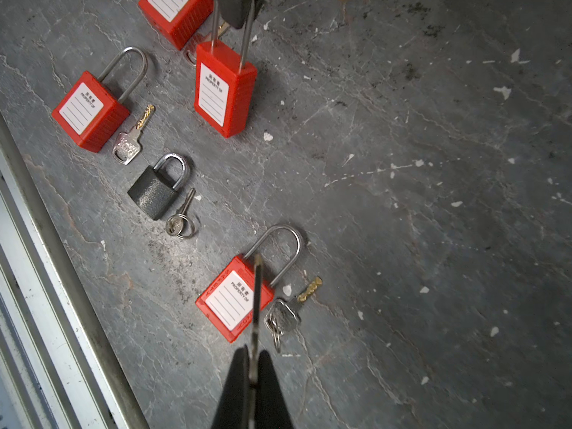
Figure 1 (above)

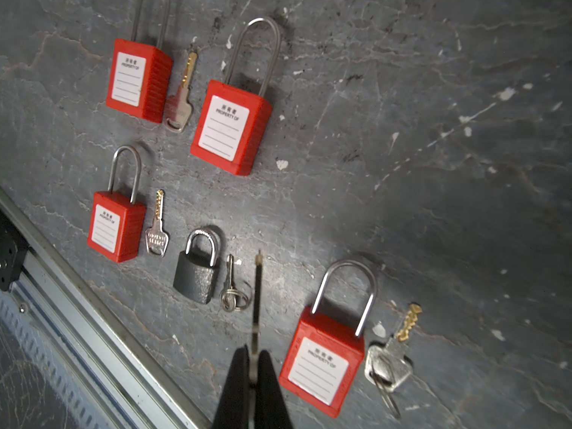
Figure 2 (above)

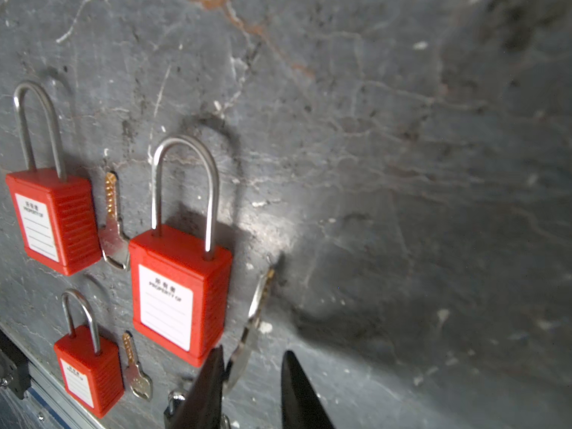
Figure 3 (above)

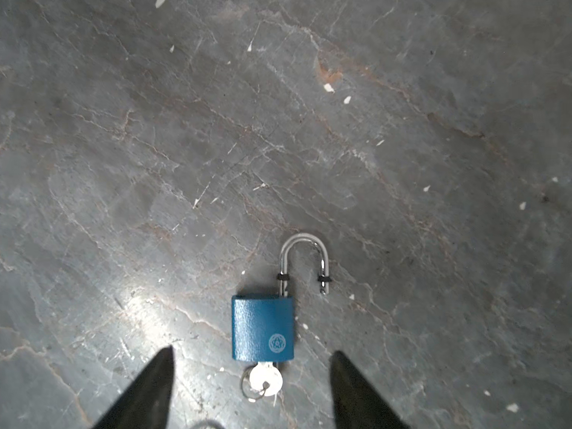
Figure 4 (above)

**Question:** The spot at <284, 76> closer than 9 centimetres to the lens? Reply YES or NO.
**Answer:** NO

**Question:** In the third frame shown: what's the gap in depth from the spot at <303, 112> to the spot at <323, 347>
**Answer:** It's 2.4 centimetres deeper.

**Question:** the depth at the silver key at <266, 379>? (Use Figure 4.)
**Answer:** I'd say 15.3 centimetres.

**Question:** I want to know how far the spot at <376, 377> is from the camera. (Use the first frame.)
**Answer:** Depth: 19.5 centimetres.

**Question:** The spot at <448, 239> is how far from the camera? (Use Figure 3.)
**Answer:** Approximately 7.9 centimetres.

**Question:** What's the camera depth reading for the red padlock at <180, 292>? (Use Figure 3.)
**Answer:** The red padlock at <180, 292> sits about 9.3 centimetres away.

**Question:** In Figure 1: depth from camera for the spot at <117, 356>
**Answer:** Depth: 19.3 centimetres.

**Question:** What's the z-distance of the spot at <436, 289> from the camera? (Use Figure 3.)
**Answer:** About 8.4 centimetres.

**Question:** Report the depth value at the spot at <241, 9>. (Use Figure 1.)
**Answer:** About 13.1 centimetres.

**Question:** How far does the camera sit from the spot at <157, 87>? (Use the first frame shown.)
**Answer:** 20.3 centimetres or so.

